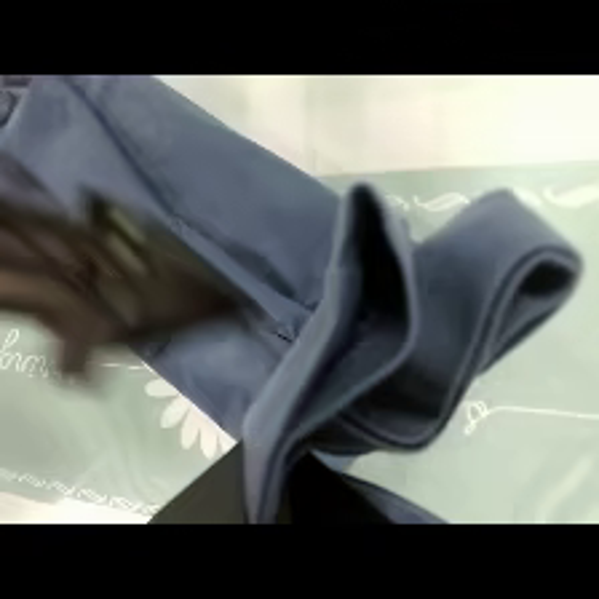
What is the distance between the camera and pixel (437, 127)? roughly 34.4 centimeters
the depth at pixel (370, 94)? roughly 35.7 centimeters
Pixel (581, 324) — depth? roughly 32.9 centimeters
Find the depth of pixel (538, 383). roughly 34.3 centimeters
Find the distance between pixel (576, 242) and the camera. roughly 32.2 centimeters
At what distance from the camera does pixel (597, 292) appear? roughly 32.4 centimeters
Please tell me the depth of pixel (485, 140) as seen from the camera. roughly 33.4 centimeters
